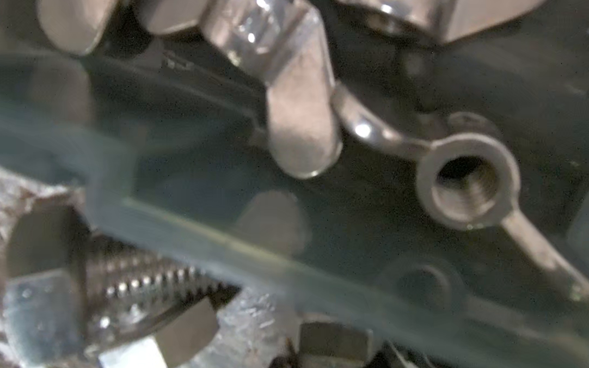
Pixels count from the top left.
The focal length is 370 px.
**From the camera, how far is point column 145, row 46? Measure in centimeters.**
Its depth is about 8.5 cm.

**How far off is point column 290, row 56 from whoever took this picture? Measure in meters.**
Around 0.065 m.

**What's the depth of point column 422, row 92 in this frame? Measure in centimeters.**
7.6 cm or so.

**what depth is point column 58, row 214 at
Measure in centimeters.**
Roughly 6.9 cm from the viewpoint.

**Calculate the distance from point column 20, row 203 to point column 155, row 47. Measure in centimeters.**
I get 5.8 cm.

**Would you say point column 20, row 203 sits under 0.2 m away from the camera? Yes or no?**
Yes

